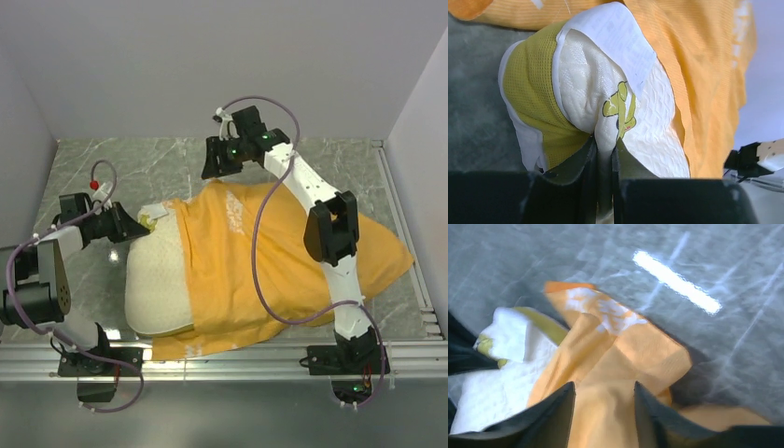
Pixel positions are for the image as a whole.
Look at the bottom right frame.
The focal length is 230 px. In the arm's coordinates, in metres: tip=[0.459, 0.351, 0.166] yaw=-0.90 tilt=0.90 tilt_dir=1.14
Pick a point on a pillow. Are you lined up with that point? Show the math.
Pillow: pixel (499, 384)
Going straight down, the gripper lands at: (649, 371)
Error right in the picture ≈ -0.209 m
Error up in the picture ≈ -0.031 m
Picture right, in the arm's axes = (cos(yaw), sin(yaw)) = (cos(-0.90), sin(-0.90)) = (0.622, -0.783)
Picture up, in the arm's axes = (-sin(yaw), cos(yaw)) = (0.783, 0.622)
Move = error right · picture right + error up · picture up = -0.209 · (0.622, -0.783) + (-0.031) · (0.783, 0.622) = (-0.154, 0.144) m
New position = tip + move = (0.459, 0.351) + (-0.154, 0.144) = (0.305, 0.495) m
Distance to move = √((-0.154)² + 0.144²) = 0.211 m
Lined up (within 0.02 m)? 0.211 ≥ 0.02, so no
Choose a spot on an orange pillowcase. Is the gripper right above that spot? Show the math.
Orange pillowcase: pixel (612, 355)
Going straight down, the gripper lands at: (649, 371)
Error right in the picture ≈ -0.039 m
Error up in the picture ≈ 0.015 m
Picture right, in the arm's axes = (cos(yaw), sin(yaw)) = (cos(-0.90), sin(-0.90)) = (0.622, -0.783)
Picture up, in the arm's axes = (-sin(yaw), cos(yaw)) = (0.783, 0.622)
Move = error right · picture right + error up · picture up = -0.039 · (0.622, -0.783) + 0.015 · (0.783, 0.622) = (-0.013, 0.040) m
New position = tip + move = (0.459, 0.351) + (-0.013, 0.040) = (0.446, 0.391) m
Distance to move = √((-0.013)² + 0.040²) = 0.042 m
Lined up (within 0.02 m)? 0.042 ≥ 0.02, so no
